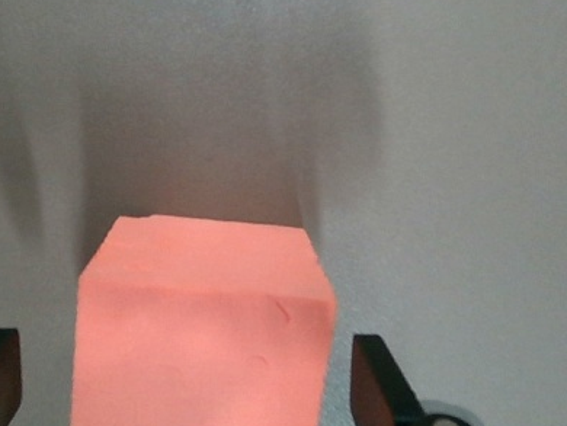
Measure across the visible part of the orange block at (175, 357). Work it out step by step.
True size ≈ 6.2 cm
Opposite edges: (75, 351), (328, 367)
Size in pixels = √((328 - 75)² + (367 - 351)²) = 254 px
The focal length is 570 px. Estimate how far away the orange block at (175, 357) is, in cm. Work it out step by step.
Depth = focal length · true size / size in pixels = 570 · 6.2 / 254 = 13.9 cm
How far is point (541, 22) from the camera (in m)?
0.180
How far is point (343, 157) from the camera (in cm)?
18.8
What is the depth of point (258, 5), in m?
0.181
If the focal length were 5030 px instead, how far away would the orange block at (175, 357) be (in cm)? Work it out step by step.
Depth = focal length · true size / size in pixels = 5030 · 6.2 / 254 = 122.8 cm
